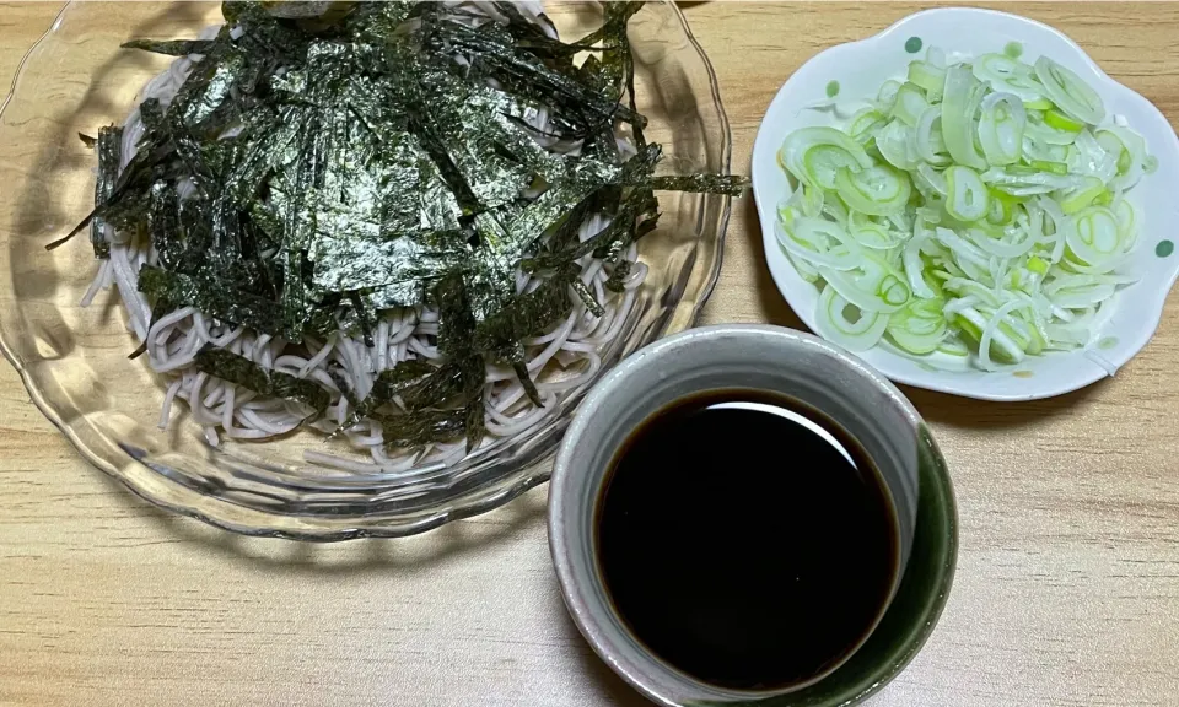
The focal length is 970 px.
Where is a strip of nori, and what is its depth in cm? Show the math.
Pixel: (213, 300)
Edge pixels: (139, 274), (291, 336)
Span in the image = √((291 − 139)² + (336 − 274)²) = 164 px
Physical span ≈ 4.4 cm
Distance = focal length × physical span / span in the image = 970 × 4.4 / 164 = 26.0 cm
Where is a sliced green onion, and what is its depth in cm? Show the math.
Pixel: (968, 212)
Edge pixels: (780, 242), (1156, 168)
Span in the image = √((1156 − 780)² + (242 − 168)²) = 383 px
Physical span ≈ 10.4 cm
Distance = focal length × physical span / span in the image = 970 × 10.4 / 383 = 26.3 cm
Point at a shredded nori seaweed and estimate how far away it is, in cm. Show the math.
Pixel: (260, 378)
Edge pixels: (197, 355), (329, 401)
Span in the image = √((329 − 197)² + (401 − 355)²) = 140 px
Physical span ≈ 3.7 cm
Distance = focal length × physical span / span in the image = 970 × 3.7 / 140 = 25.6 cm
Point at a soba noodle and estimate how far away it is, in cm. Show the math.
Pixel: (342, 346)
Edge pixels: (81, 302), (597, 371)
Span in the image = √((597 − 81)² + (371 − 302)²) = 521 px
Physical span ≈ 14.3 cm
Distance = focal length × physical span / span in the image = 970 × 14.3 / 521 = 26.6 cm
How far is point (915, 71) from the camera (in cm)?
27.5
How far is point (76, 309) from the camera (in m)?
0.27
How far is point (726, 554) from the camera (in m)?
0.22
